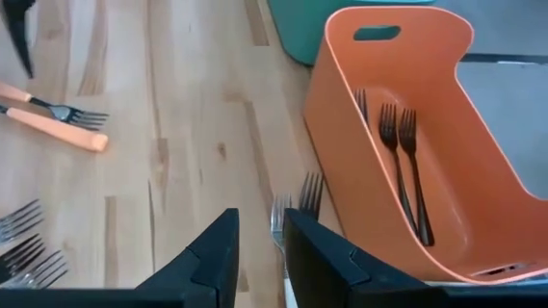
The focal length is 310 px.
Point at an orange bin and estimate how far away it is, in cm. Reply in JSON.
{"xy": [488, 218], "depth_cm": 33.3}
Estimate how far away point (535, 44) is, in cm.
199.4
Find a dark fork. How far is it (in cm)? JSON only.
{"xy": [407, 129], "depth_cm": 40.3}
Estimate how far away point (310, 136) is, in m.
0.385
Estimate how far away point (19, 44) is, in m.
0.303
